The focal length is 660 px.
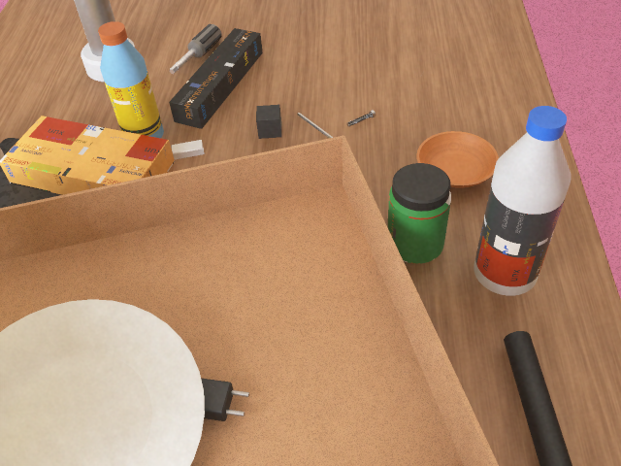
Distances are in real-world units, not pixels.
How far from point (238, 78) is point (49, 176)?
0.296m

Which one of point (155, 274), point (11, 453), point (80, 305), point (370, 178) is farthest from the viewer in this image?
point (370, 178)

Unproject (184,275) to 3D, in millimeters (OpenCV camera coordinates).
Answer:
(-134, 45, 705)

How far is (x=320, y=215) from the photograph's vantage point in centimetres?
75.3

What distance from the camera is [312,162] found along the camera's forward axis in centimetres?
74.5

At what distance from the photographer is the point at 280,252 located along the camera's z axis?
0.719 m

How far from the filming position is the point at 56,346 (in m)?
0.613

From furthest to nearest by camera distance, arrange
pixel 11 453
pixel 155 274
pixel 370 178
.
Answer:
pixel 370 178
pixel 155 274
pixel 11 453

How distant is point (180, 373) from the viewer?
59.5 centimetres

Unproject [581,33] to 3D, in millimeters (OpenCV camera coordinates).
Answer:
(951, -699, 2317)

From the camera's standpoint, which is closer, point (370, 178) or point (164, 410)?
point (164, 410)

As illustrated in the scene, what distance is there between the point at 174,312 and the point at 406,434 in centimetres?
26.1

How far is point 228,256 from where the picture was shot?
0.719m

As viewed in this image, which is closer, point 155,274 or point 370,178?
point 155,274

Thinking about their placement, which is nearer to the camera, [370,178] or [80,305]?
[80,305]

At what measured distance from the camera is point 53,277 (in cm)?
71.2

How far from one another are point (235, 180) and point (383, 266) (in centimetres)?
19.3

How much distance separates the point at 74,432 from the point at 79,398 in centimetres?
3.0

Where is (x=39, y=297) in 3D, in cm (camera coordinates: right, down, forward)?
(-28.5, 6.8, 69.5)

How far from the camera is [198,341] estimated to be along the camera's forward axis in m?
0.649

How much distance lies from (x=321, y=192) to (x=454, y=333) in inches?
9.23

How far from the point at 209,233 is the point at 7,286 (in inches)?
8.69

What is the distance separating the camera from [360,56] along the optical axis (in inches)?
37.95
